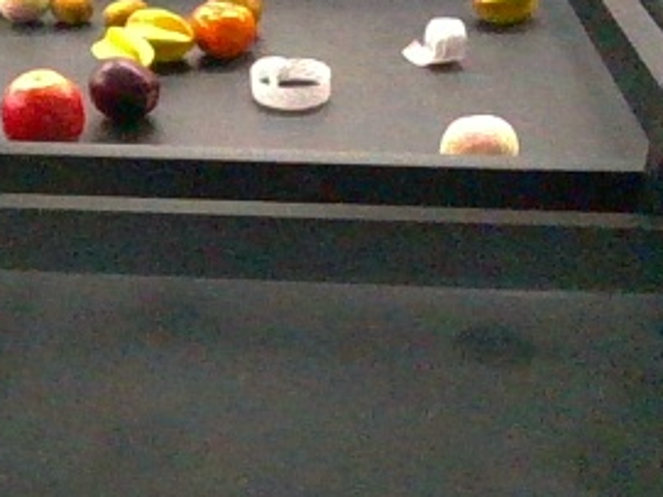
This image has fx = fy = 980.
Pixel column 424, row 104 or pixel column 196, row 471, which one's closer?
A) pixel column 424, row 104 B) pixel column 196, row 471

B)

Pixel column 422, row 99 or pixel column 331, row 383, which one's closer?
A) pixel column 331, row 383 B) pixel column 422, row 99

A)

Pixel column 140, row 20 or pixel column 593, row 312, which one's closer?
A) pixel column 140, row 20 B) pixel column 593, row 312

B)

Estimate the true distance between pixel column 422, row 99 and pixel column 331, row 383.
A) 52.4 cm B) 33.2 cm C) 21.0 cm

A)

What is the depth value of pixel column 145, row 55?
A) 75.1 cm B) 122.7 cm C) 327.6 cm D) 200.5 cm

B)

